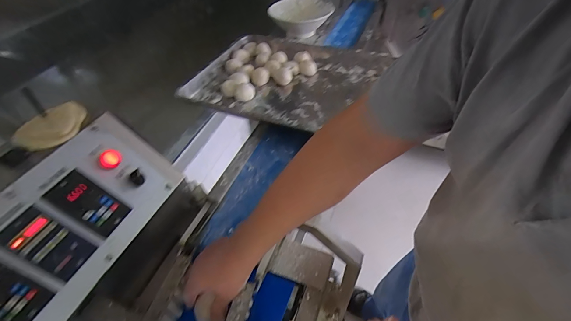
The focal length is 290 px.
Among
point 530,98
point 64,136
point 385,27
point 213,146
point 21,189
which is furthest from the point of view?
point 213,146

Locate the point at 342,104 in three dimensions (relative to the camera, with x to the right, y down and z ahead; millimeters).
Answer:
(153, -151, 775)

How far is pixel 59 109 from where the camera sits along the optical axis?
459 millimetres

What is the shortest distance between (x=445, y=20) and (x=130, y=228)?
49.5 cm

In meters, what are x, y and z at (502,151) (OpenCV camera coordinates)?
(0.172, -0.007, 0.229)

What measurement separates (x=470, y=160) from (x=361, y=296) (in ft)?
3.62

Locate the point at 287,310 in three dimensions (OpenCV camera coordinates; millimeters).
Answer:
(3, 257, 495)

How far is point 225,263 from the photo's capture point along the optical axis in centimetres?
40.1

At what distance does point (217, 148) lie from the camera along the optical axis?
4.742ft

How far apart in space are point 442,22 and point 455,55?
0.142ft

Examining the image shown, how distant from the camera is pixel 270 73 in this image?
837 mm

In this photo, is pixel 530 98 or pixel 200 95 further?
pixel 200 95

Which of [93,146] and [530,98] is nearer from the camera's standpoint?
[530,98]

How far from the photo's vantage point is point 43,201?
1.305ft

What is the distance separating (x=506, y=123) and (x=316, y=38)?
0.92 metres

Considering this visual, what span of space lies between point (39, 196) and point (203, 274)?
9.82 inches

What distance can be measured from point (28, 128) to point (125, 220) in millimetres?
198

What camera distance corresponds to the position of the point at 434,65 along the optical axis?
0.27m

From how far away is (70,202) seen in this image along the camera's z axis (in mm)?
417

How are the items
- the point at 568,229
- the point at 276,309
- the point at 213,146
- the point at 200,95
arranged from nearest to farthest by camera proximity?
the point at 568,229 → the point at 276,309 → the point at 200,95 → the point at 213,146

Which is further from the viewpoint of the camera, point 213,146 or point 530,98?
point 213,146

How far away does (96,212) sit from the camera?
1.418 ft

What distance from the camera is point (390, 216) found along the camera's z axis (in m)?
1.35
